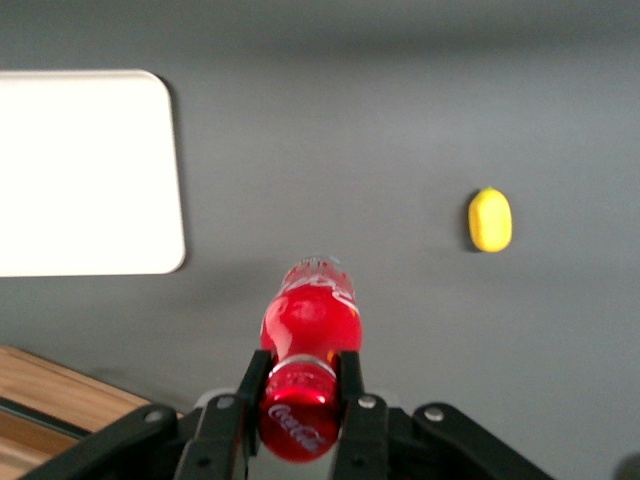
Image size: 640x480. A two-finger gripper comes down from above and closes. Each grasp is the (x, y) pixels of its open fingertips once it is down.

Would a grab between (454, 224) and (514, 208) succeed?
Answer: Yes

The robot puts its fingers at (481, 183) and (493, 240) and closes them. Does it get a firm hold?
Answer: No

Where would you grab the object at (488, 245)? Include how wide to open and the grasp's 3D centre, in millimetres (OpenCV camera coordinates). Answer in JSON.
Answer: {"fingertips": [[456, 225], [513, 213]], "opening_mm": 83, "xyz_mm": [225, -30, 540]}

